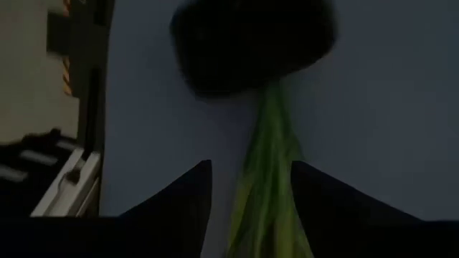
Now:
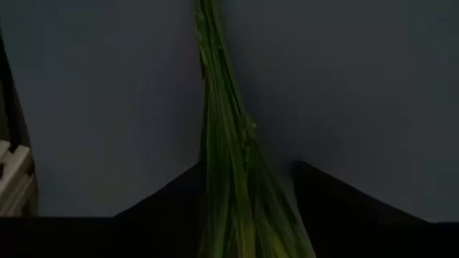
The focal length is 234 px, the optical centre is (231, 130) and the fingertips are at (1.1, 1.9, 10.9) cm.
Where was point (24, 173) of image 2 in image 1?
[93, 178]
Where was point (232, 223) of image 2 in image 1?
[270, 214]
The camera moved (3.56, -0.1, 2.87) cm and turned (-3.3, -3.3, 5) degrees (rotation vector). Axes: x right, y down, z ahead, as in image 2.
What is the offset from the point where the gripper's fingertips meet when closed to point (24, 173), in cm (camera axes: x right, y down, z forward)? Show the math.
Match in image 1: (93, 178)
Lens distortion: small
With the camera's turn undone = (93, 178) rotated by (3.3, 3.3, -5) degrees = (116, 174)
Shift in x = 116 - 24 = 92 px
Pixels from centre = 116 - 231 = -115 px
Depth = (focal length * move right - pixels from centre * move ahead) / shift = (234 * 3.56 - (-115) * 2.87) / 92 = (833.04 - (-330.05)) / 92 = 1163.09 / 92 = 12.6 cm
Right of the camera ~ -11.3 cm
Down from the camera ~ 2.3 cm
Offset = (right, down, depth) - fingertips = (-11.3, 2.3, 12.6) - (1.1, 1.9, 10.9) = (-12.4, 0.4, 1.7) cm
Would closing now pinch that exact spot? no
